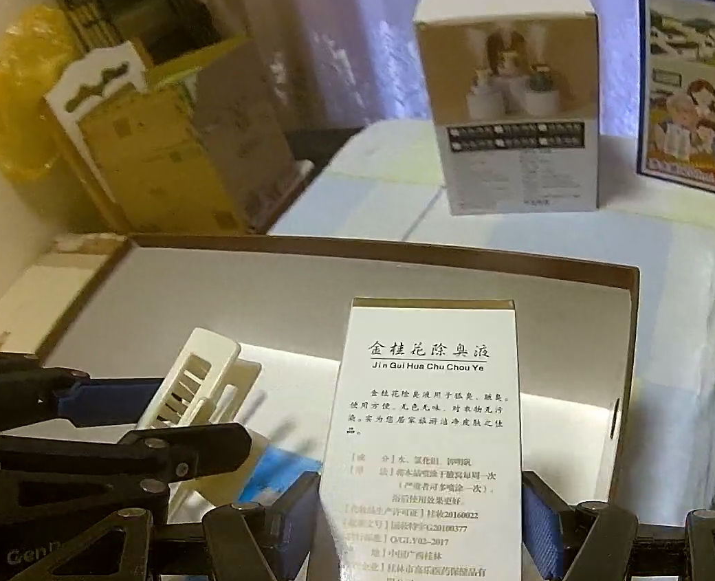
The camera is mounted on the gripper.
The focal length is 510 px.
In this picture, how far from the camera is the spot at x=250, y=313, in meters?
~0.367 meters.

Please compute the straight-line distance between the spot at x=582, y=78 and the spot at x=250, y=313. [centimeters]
~29.9 centimeters.

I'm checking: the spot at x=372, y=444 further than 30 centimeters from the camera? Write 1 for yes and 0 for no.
0

